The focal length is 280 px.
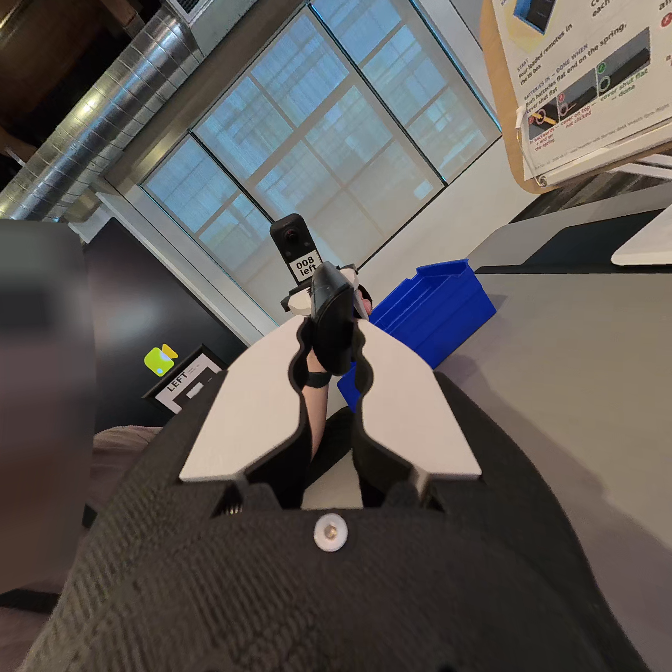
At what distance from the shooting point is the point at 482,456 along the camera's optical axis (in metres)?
0.067

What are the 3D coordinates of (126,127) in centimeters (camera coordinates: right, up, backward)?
(-152.3, 151.8, -205.0)

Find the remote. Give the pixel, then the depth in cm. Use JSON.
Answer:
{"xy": [333, 338], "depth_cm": 13.0}

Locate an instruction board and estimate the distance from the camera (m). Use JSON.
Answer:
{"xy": [589, 91], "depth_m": 0.256}

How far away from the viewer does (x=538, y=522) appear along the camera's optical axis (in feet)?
0.181

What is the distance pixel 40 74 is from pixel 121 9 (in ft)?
2.606

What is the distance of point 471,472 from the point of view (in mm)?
64

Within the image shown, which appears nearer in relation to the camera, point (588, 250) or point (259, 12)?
point (588, 250)

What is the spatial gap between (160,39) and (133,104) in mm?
442

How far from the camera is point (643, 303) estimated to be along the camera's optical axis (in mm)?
279

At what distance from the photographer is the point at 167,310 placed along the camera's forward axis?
4.873 ft

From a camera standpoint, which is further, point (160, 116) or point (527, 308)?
point (160, 116)

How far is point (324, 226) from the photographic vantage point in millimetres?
2919

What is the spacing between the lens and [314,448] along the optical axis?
0.472m

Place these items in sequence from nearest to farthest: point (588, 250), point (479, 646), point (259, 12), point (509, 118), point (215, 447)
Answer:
point (479, 646) → point (215, 447) → point (509, 118) → point (588, 250) → point (259, 12)

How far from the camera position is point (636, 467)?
0.191 m

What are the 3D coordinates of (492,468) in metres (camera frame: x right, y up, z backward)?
(0.036, -0.030, -0.065)

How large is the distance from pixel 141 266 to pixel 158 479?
1711mm

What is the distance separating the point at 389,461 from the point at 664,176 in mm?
459
